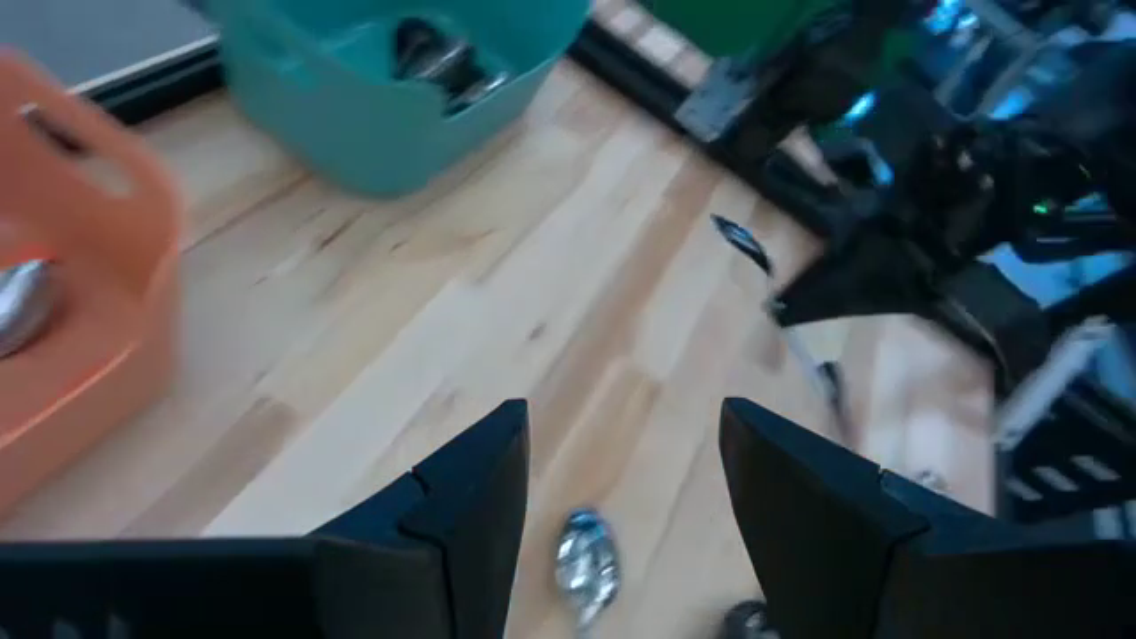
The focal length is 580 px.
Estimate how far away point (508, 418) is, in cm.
9.7
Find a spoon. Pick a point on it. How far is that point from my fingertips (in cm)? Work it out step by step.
Where the fingertips would meet: pixel (627, 425), depth: about 11.0 cm
Spoon: pixel (586, 549), depth: about 34.7 cm
Forward = object depth - fingertip depth = 34.7 - 11.0 = 23.7 cm
Right of the fingertips: about -0.2 cm
Down from the fingertips: about 11.6 cm
Total distance = sqrt(forward^2 + right^2 + down^2) = sqrt(23.7^2 + (-0.2)^2 + 11.6^2) = 26.4 cm
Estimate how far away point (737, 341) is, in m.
0.497
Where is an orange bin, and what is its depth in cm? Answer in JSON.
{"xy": [89, 197], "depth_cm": 27.6}
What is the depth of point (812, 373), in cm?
51.1
